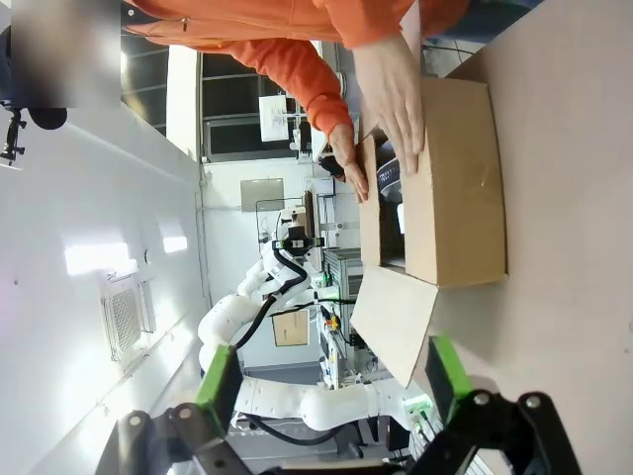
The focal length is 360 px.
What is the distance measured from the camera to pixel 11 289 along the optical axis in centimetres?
142.7

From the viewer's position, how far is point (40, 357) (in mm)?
1583

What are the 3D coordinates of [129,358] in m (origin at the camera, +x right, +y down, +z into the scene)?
(-1.612, 0.972, 2.679)

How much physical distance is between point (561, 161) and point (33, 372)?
2.36 meters

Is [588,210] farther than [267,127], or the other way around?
[267,127]

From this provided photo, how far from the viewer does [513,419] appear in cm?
8.5

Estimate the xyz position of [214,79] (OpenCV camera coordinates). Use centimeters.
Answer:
(-161.3, -258.7, 505.1)

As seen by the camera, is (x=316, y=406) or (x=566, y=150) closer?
(x=566, y=150)

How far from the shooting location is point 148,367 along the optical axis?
3021 millimetres

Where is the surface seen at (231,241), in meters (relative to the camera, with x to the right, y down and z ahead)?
(-1.299, -0.049, 5.361)

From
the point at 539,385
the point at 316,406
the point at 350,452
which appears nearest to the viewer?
the point at 539,385

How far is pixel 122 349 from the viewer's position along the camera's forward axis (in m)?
2.60

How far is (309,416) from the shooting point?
0.89 meters

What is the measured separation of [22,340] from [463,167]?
2.19 metres

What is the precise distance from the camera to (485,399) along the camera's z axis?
94 millimetres

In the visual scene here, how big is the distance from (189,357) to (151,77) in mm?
4093

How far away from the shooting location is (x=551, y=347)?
1.047ft

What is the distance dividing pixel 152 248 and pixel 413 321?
3.57 m

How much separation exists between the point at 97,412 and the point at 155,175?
2564 mm

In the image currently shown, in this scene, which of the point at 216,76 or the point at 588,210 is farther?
the point at 216,76

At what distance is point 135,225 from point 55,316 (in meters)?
1.48

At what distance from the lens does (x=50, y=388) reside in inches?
63.52

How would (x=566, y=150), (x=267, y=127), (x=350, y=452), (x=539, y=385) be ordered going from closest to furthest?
(x=566, y=150) → (x=539, y=385) → (x=350, y=452) → (x=267, y=127)
